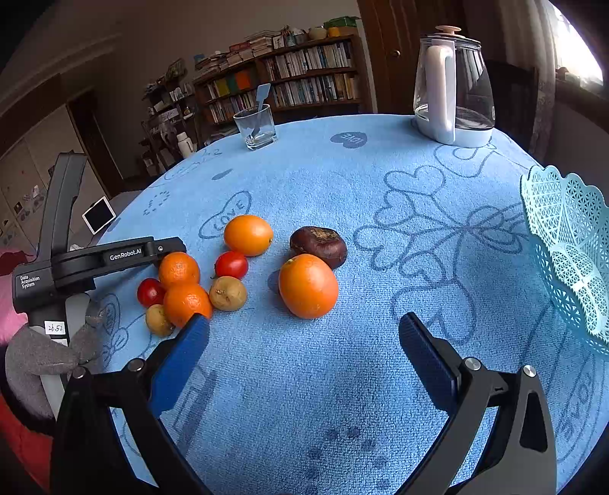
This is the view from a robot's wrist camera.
From the camera's viewpoint, the farther of the dark brown fruit at (x=319, y=246) and the spot at pixel (x=423, y=94) is the spot at pixel (x=423, y=94).
From the camera's viewpoint, the farther of the spot at pixel (x=196, y=394) and the spot at pixel (x=280, y=109) is the spot at pixel (x=280, y=109).
From the camera's viewpoint, the farther of the spot at pixel (x=346, y=364) and the spot at pixel (x=385, y=249) is the spot at pixel (x=385, y=249).
From the camera's viewpoint, the farther of the spot at pixel (x=151, y=300) and the spot at pixel (x=329, y=312) is the spot at pixel (x=151, y=300).
